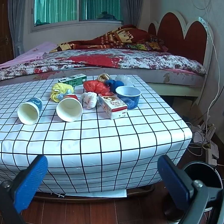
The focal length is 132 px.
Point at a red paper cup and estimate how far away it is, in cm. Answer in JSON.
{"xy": [69, 107], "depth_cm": 35.8}
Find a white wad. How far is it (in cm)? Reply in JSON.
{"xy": [90, 99], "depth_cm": 40.7}
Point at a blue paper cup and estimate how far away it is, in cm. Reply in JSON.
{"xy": [29, 110], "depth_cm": 34.8}
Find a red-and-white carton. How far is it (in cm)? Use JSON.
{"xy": [113, 105], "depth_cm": 36.2}
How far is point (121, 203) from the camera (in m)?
0.54
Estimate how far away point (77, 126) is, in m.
0.35
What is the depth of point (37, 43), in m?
1.79
